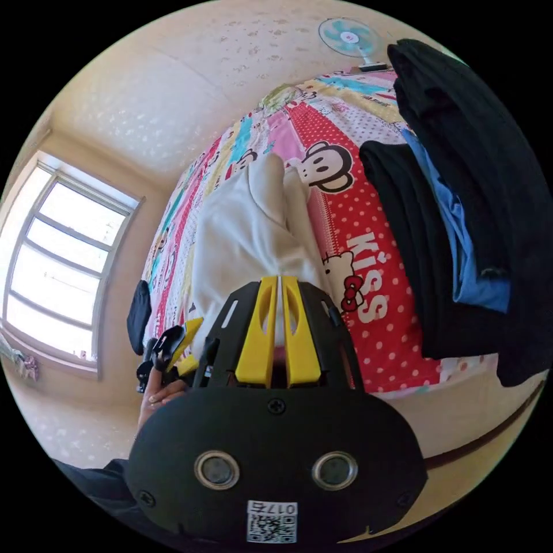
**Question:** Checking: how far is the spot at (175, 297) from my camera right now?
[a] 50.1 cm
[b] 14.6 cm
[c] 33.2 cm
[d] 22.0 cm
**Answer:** a

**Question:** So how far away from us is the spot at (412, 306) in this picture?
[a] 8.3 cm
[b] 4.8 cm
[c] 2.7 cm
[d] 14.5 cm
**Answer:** d

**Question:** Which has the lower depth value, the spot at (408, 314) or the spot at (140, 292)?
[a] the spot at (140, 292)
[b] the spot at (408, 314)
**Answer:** b

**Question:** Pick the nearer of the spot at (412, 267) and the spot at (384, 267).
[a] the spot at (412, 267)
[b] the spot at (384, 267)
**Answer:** a

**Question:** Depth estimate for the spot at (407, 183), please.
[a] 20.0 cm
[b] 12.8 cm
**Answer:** b

